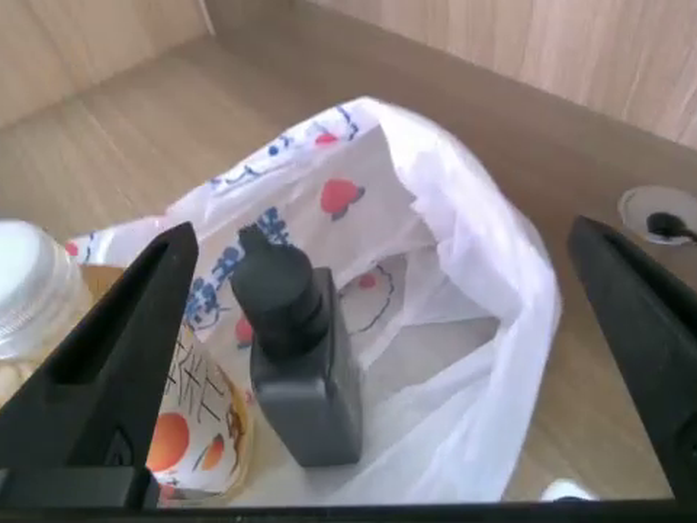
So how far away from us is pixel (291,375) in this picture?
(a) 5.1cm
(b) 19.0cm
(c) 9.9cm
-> b
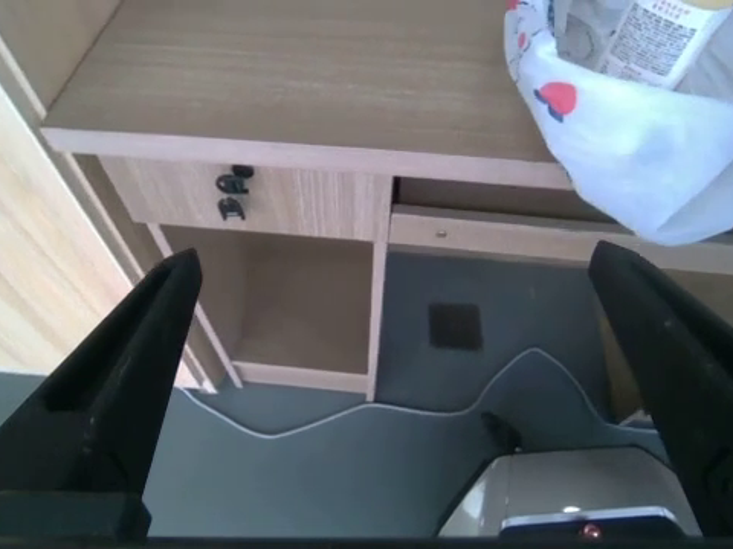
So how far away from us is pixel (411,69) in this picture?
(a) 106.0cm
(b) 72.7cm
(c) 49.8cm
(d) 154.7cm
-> c
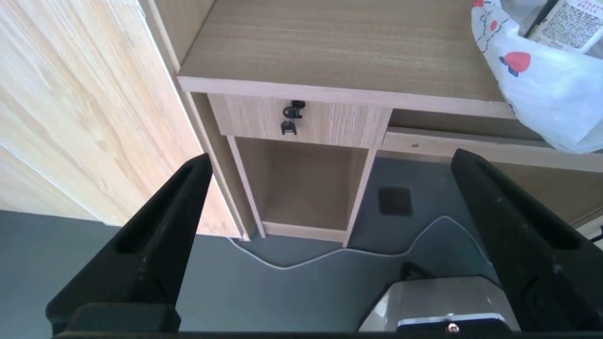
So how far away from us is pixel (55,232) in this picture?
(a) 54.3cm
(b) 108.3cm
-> b
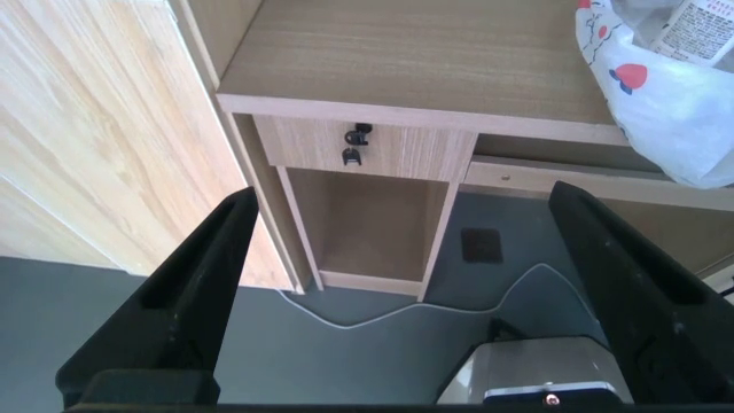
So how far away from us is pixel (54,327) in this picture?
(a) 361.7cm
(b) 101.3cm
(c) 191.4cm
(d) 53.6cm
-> b
